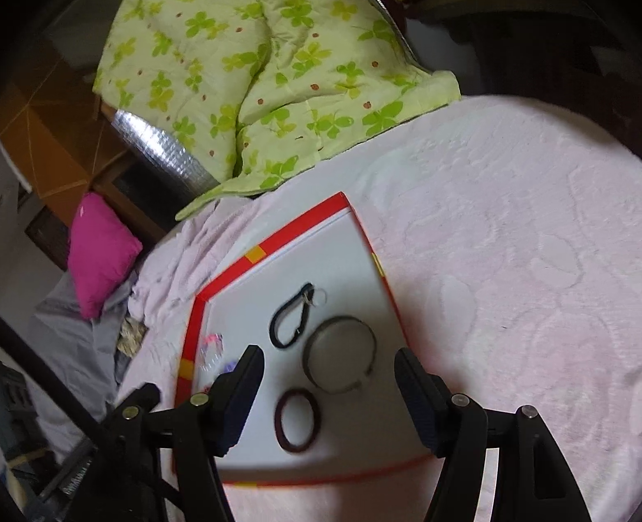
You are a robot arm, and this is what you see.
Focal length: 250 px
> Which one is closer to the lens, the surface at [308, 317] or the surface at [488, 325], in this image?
Checking the surface at [308, 317] against the surface at [488, 325], the one with less depth is the surface at [488, 325].
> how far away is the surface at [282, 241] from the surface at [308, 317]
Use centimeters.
As the crow flies, the surface at [308, 317] to the surface at [282, 241] is 12.1 centimetres.
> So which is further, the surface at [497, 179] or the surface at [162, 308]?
Between the surface at [497, 179] and the surface at [162, 308], the one lying at greater depth is the surface at [162, 308].
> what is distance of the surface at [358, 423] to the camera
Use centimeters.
From the lens, the surface at [358, 423] is about 14.1 centimetres away.
